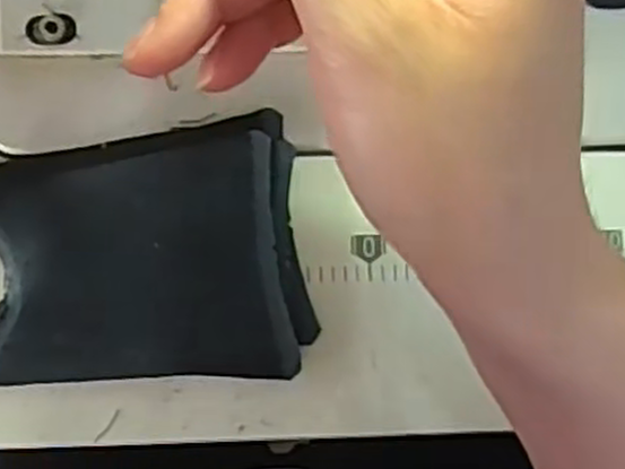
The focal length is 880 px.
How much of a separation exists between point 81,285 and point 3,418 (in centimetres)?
5.9

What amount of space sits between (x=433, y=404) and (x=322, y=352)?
48 millimetres

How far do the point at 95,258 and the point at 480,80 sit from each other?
0.211 m

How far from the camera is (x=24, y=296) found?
0.340 meters

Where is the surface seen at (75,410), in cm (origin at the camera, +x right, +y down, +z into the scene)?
(-9.2, 6.8, 33.9)

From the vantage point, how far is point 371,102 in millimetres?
174

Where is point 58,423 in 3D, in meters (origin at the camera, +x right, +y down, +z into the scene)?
(-0.098, 0.073, 0.338)

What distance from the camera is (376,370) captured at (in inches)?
13.66

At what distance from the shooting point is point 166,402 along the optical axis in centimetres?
34.3

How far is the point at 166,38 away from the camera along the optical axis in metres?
0.197

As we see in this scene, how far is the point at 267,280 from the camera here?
1.134 ft

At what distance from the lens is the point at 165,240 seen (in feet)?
1.130

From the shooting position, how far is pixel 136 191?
344 mm

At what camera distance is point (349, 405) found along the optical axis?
0.345 metres

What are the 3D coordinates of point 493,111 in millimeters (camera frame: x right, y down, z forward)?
(35, -24, 172)
